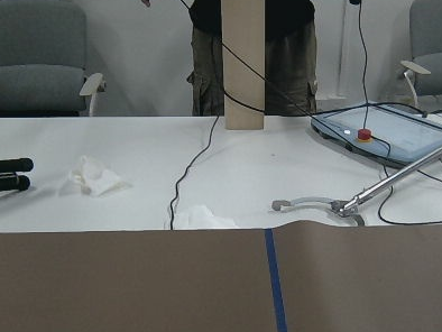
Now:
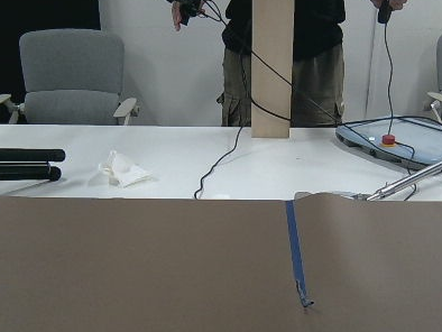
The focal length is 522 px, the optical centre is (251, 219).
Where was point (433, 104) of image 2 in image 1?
[406, 73]
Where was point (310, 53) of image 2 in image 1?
[281, 34]
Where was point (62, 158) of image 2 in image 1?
[30, 168]
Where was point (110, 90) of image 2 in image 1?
[74, 64]
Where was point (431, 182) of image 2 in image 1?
[407, 181]
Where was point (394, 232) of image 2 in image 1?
[374, 267]
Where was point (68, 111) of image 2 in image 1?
[31, 88]
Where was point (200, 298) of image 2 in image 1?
out of view
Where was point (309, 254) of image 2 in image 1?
[290, 298]
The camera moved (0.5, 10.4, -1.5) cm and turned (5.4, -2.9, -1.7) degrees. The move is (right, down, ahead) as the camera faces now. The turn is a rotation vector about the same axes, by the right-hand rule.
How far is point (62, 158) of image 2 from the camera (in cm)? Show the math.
Same point in image 1: (30, 168)
Lens distortion: small
Corrected for the turn = (30, 168) rotated by (-5.4, 2.9, 1.7) degrees = (62, 212)
Disparity in y = 212 - 158 = 54 px
Pixels from centre = 212 - 219 = -7 px
Depth = (focal length * move down - pixels from centre * move ahead) / disparity = (522 * 10.4 - (-7) * (-1.5)) / 54 = (5428.8 - 10.5) / 54 = 5418.3 / 54 = 100.3 cm
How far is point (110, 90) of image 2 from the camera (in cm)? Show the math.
Same point in image 1: (74, 64)
Lens distortion: small
Corrected for the turn = (74, 64) rotated by (-5.4, 2.9, 1.7) degrees = (110, 114)
Disparity in y = 114 - 90 = 24 px
Pixels from centre = 114 - 219 = -105 px
Depth = (focal length * move down - pixels from centre * move ahead) / disparity = (522 * 10.4 - (-105) * (-1.5)) / 24 = (5428.8 - 157.5) / 24 = 5271.3 / 24 = 219.6 cm
